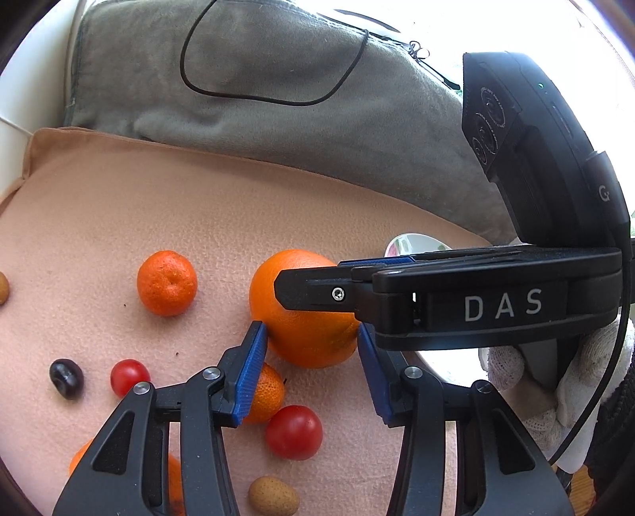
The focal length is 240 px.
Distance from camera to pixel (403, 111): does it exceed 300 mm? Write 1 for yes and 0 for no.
0
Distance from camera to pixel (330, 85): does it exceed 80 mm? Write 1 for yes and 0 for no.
1
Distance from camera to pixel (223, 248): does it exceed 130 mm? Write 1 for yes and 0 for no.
1
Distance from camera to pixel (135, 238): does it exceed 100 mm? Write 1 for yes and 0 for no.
1
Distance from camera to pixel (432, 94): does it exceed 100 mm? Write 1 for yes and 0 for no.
1
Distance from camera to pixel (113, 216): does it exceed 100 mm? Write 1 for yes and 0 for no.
1
